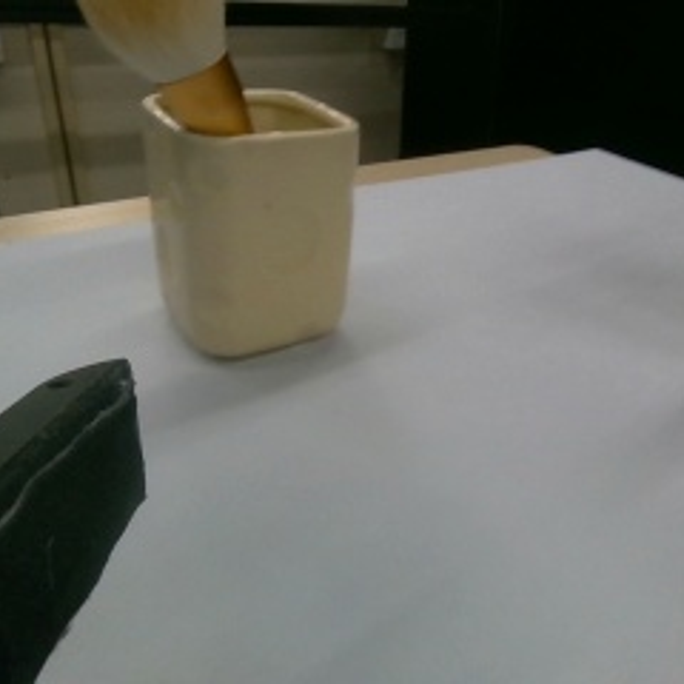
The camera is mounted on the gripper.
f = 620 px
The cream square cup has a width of 3.6 inches.
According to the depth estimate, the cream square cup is 10.0 inches from the camera.
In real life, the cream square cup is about 5.2 inches long.
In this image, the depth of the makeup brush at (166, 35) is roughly 8.1 inches.
